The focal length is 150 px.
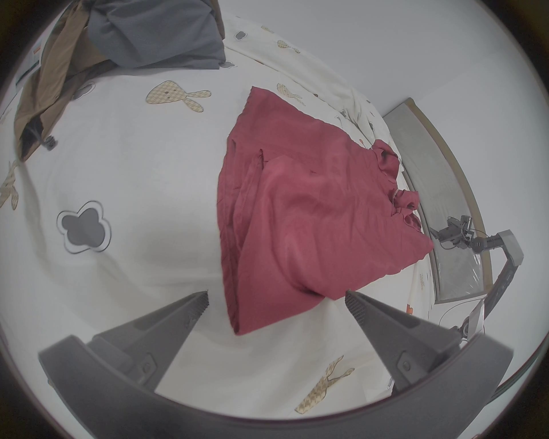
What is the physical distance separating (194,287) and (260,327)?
51 millimetres

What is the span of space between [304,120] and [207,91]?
0.173 meters

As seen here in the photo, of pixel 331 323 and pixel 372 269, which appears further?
pixel 372 269

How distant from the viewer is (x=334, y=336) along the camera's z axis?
111mm

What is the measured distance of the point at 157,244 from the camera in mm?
86

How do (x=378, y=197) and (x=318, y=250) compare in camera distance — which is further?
(x=378, y=197)

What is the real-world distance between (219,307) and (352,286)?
126 mm

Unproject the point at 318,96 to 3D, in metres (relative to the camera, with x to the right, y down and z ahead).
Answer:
(0.145, -0.408, 0.391)

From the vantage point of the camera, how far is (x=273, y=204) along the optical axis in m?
0.105

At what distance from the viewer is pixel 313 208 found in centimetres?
13.1

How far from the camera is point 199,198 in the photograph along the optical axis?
11.3 centimetres

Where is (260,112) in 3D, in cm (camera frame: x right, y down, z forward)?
(-1.9, -14.5, 17.3)

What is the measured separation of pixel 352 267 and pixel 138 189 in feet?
0.676

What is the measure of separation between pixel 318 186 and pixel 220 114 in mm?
150

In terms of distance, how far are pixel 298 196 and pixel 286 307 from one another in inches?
3.39

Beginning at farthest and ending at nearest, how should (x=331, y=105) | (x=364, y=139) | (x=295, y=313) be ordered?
(x=364, y=139), (x=331, y=105), (x=295, y=313)

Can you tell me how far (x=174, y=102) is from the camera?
126mm

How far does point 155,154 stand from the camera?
10.3 centimetres

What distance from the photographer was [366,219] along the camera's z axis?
20.5 cm

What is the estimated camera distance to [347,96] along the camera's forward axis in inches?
15.91

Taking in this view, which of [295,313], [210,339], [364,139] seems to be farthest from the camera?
[364,139]

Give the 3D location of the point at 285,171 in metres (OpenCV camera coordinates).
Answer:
(0.010, -0.043, 0.129)

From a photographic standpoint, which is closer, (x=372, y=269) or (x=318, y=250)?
(x=318, y=250)
